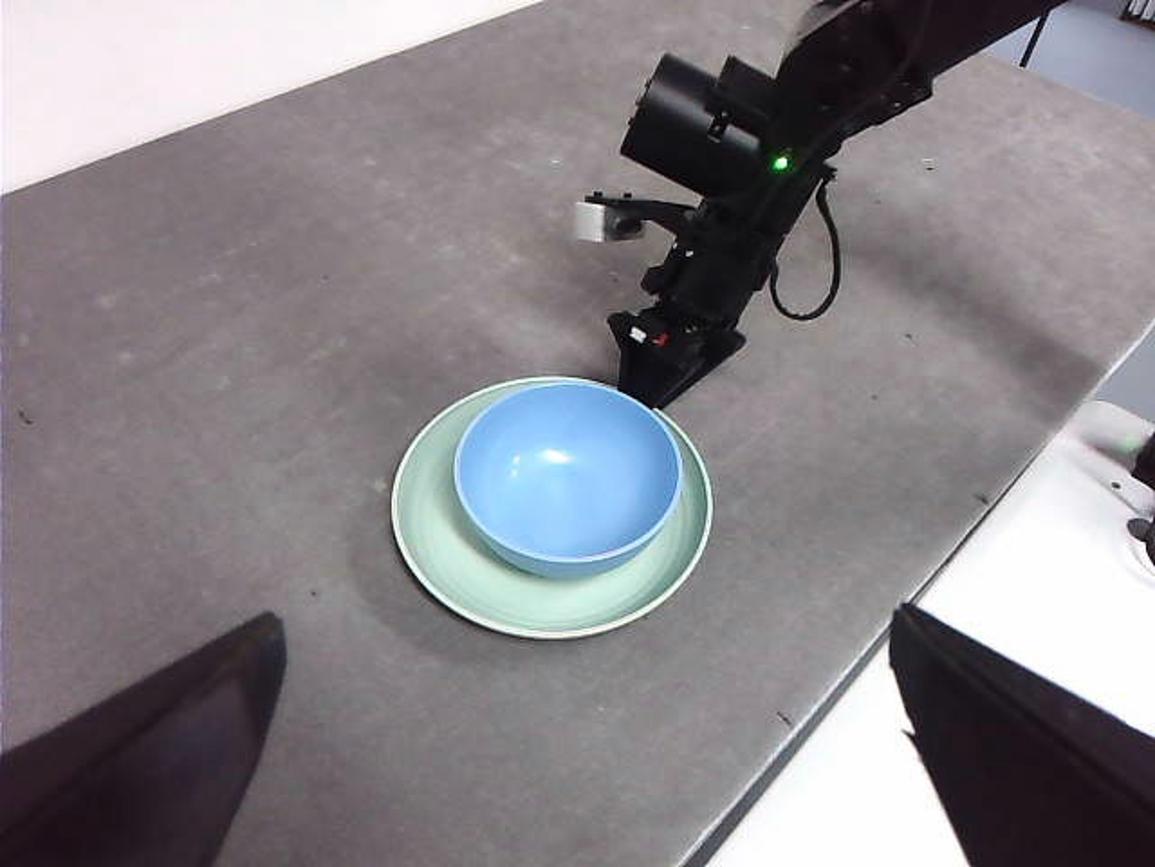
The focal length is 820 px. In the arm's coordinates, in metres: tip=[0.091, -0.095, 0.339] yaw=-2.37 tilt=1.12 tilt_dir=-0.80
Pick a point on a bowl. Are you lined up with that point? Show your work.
Bowl: at (563, 474)
Going straight down, the gripper lands: below the image
Offset right in the image ~ -0.018 m
Offset up in the image ~ 0.295 m
Image right, in the arm's axes = (cos(yaw), sin(yaw)) = (cos(-2.37), sin(-2.37)) = (-0.717, -0.697)
Image up, in the arm's axes = (-sin(yaw), cos(yaw)) = (0.697, -0.717)
Move = offset right * image right + offset up * image up = -0.018 * (-0.717, -0.697) + 0.295 * (0.697, -0.717) = (0.219, -0.199) m
Goal = tip + move = (0.091, -0.095) + (0.219, -0.199) = (0.310, -0.294) m
Length of the move = sqrt(0.219**2 + (-0.199)**2) = 0.296 m
Lined up (within 0.02 m)? 0.296 >= 0.02, so no
